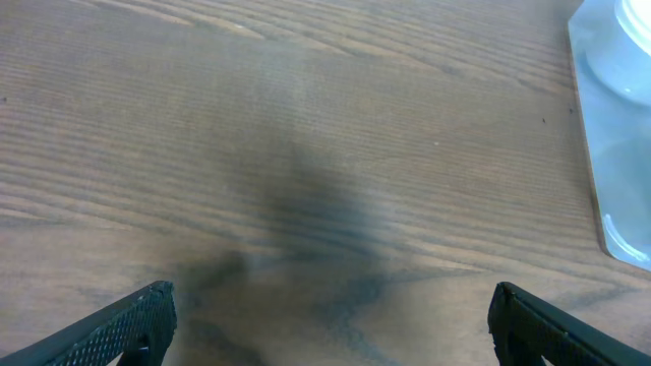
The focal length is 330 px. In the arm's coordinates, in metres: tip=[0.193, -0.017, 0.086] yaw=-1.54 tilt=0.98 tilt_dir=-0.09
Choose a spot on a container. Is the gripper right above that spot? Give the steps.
Container: pixel (617, 50)
Going straight down, the gripper lands at: (293, 332)
Gap right in the image: about 0.280 m
Gap up in the image: about 0.241 m
Image right, in the arm's axes = (cos(yaw), sin(yaw)) = (cos(-1.54), sin(-1.54)) = (0.031, -1.000)
Image up, in the arm's axes = (-sin(yaw), cos(yaw)) = (1.000, 0.031)
Move = gap right * image right + gap up * image up = 0.280 * (0.031, -1.000) + 0.241 * (1.000, 0.031) = (0.250, -0.273) m
Goal = tip + move = (0.193, -0.017) + (0.250, -0.273) = (0.443, -0.290) m
Length of the move = sqrt(0.250^2 + (-0.273)^2) = 0.370 m
Lined up (within 0.02 m)? 0.370 >= 0.02, so no
